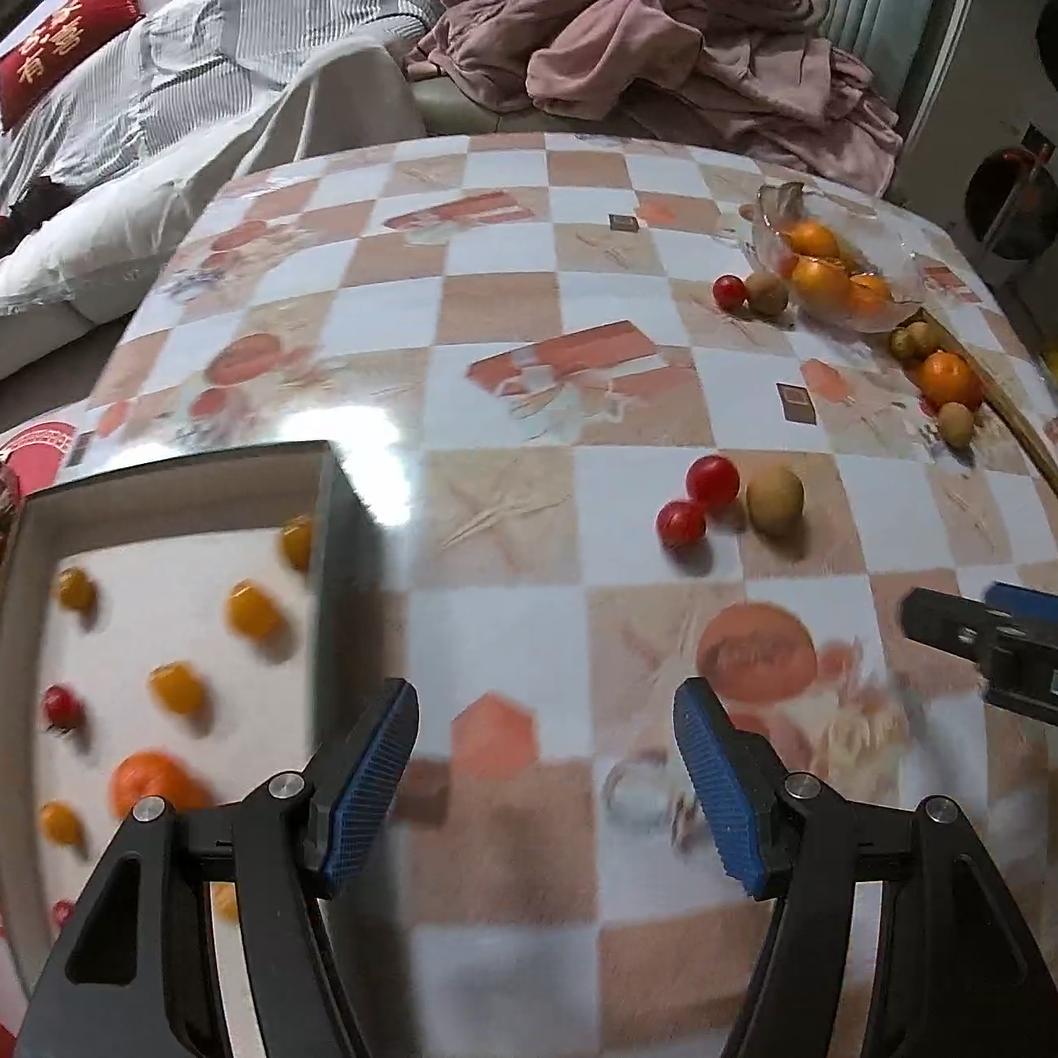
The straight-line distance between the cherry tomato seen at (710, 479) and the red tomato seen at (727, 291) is 13.7 centimeters.
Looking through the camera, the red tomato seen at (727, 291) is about 24.2 centimeters away.
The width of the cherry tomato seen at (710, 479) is 2.2 centimeters.
